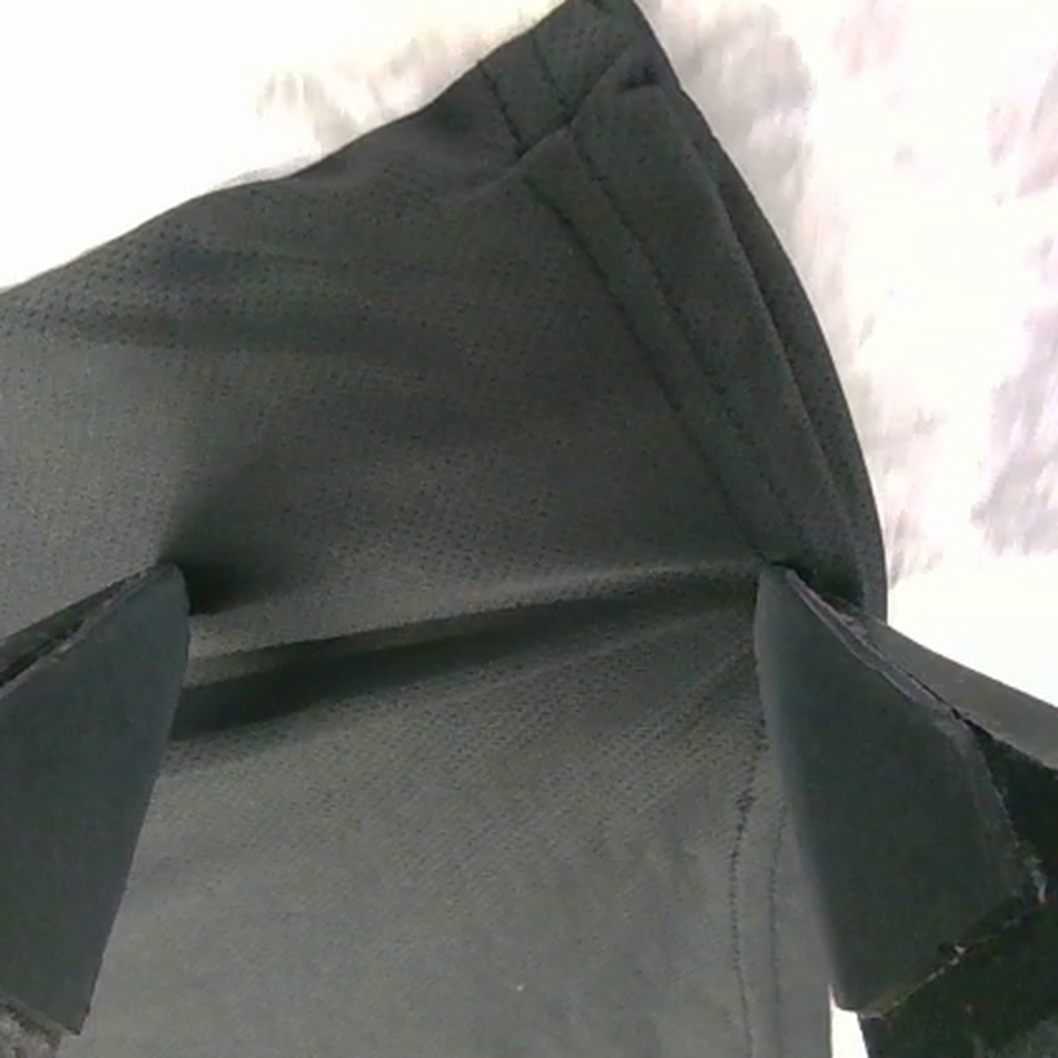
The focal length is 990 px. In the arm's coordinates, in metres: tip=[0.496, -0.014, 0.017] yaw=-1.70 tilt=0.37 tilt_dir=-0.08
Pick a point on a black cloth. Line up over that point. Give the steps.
Black cloth: at (467, 404)
Spot straight below the gripper: (466, 585)
Gap right in the picture: about 0.001 m
Gap up in the picture: about 0.031 m
Picture right, in the arm's axes = (cos(yaw), sin(yaw)) = (cos(-1.70), sin(-1.70)) = (-0.129, -0.992)
Picture up, in the arm's axes = (-sin(yaw), cos(yaw)) = (0.992, -0.129)
Move = gap right * picture right + gap up * picture up = 0.001 * (-0.129, -0.992) + 0.031 * (0.992, -0.129) = (0.031, -0.005) m
Target = tip + move = (0.496, -0.014) + (0.031, -0.005) = (0.527, -0.019) m
Distance to move = sqrt(0.031^2 + (-0.005)^2) = 0.031 m
Lined up before moving (within 0.02 m)? 0.031 >= 0.02, so no
